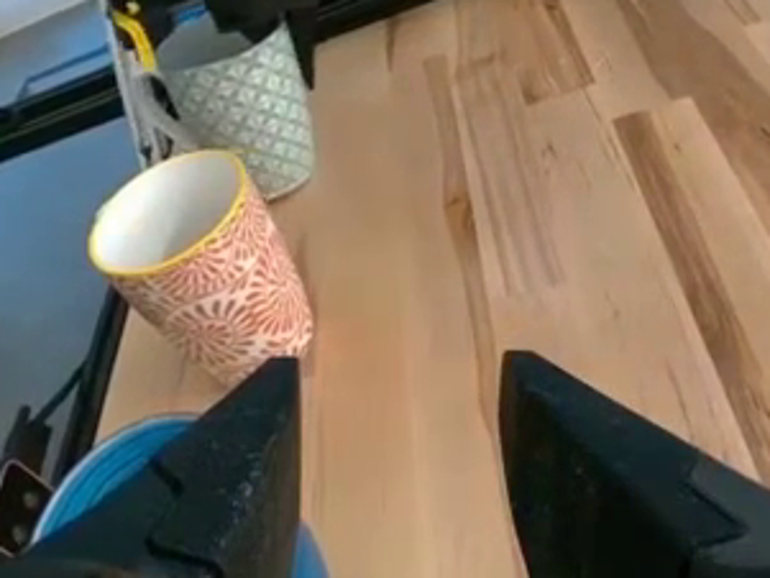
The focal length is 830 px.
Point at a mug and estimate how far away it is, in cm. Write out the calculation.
Pixel: (190, 254)
Edge pixels: (139, 308), (278, 231)
Span in the image = sqrt((278 - 139)^2 + (308 - 231)^2) = 159 px
Physical span ≈ 7.5 cm
Distance from the camera = focal length * physical span / span in the image = 830 * 7.5 / 159 = 39.2 cm
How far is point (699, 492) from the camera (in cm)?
6.8
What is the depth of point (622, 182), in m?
0.44
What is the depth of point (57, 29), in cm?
350.8
